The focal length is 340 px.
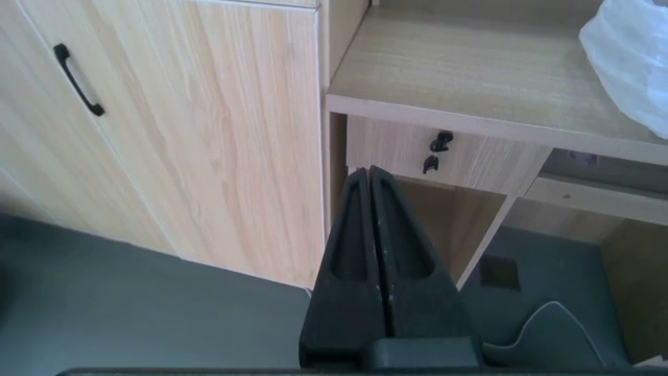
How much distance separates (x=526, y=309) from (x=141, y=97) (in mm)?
1165

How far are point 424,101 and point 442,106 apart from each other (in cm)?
2.5

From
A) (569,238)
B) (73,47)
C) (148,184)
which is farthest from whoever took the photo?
(569,238)

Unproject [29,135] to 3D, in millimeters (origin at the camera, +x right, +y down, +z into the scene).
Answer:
(-639, -130, 718)

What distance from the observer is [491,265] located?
114.5 cm

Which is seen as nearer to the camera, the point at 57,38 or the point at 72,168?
the point at 57,38

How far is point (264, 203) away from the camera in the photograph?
0.712 meters

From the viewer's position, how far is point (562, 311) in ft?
3.449

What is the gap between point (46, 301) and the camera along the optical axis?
38.30 inches

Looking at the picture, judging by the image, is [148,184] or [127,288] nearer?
[148,184]

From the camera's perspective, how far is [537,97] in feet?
1.613

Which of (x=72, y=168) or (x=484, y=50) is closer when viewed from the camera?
(x=484, y=50)

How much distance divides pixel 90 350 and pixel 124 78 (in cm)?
75.1

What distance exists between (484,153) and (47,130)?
0.834m

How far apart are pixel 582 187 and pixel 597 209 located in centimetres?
5.7

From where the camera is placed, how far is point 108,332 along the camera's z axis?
0.923 m

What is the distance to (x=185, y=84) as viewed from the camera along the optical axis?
0.528m

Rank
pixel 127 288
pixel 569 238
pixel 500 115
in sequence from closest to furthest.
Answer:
pixel 500 115 → pixel 127 288 → pixel 569 238

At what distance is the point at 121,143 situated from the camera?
26.22 inches

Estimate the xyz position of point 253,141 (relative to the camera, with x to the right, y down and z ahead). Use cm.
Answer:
(-13.6, -9.4, 58.8)

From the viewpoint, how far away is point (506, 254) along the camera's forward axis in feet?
3.836

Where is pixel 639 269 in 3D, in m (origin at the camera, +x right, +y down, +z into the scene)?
(0.885, 0.210, 0.978)

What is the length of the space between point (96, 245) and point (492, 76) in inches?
46.86
